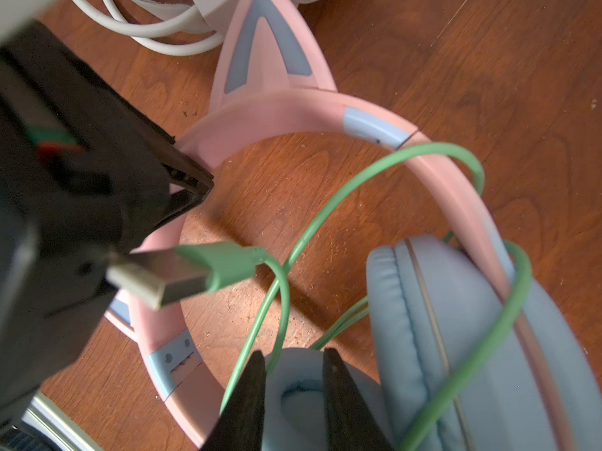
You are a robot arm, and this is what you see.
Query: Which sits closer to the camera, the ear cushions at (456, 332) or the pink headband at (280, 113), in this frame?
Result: Closer: the ear cushions
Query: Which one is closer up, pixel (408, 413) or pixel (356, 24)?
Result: It's pixel (408, 413).
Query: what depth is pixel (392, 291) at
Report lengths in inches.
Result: Looks like 3.4 in.
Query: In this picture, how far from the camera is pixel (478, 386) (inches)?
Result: The depth is 2.7 in.
